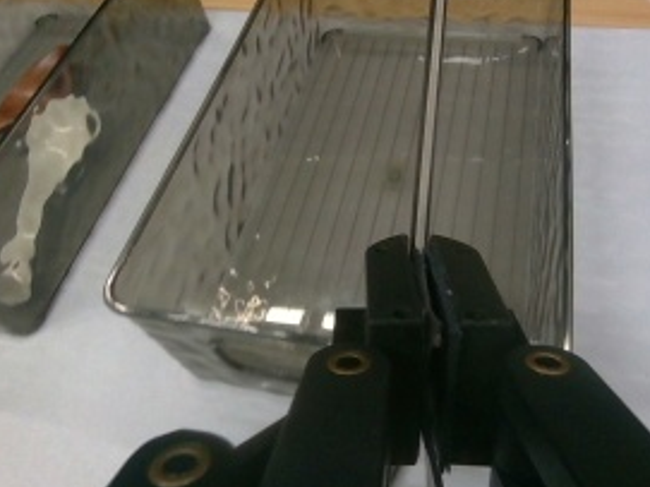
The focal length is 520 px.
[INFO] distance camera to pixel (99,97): 29.7 cm
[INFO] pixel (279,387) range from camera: 22.4 cm
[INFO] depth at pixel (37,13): 43.2 cm
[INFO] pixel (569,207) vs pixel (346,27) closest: pixel (569,207)
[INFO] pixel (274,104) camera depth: 30.5 cm
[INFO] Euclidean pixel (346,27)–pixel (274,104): 10.4 cm
